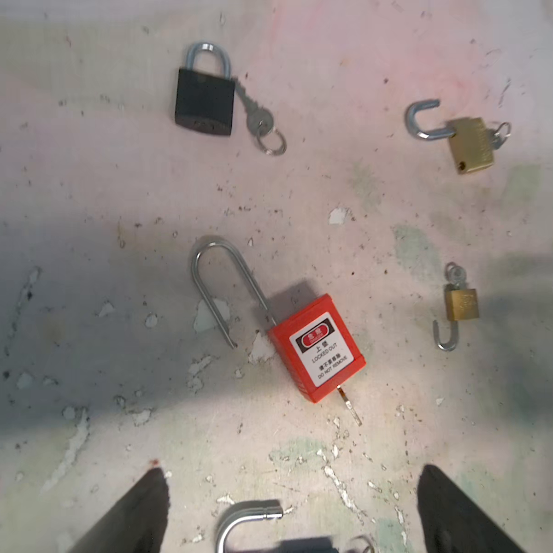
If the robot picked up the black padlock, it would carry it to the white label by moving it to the right in the frame.
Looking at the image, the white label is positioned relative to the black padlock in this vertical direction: down.
